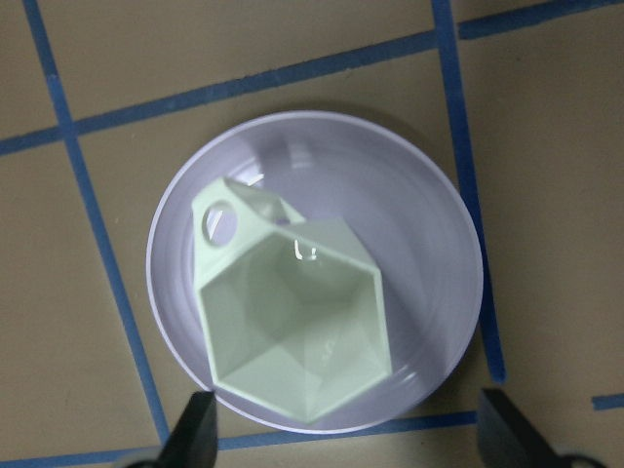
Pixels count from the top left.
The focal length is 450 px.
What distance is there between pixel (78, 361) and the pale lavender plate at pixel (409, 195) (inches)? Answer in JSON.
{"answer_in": 10.4}
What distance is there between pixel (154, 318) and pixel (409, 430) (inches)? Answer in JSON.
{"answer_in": 7.5}
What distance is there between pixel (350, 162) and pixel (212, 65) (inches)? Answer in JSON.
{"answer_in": 4.0}
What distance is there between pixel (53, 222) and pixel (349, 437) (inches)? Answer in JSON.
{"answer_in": 9.9}
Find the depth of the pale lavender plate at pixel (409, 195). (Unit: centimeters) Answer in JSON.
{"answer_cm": 26.3}
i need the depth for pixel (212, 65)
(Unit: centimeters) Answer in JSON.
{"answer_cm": 26.9}
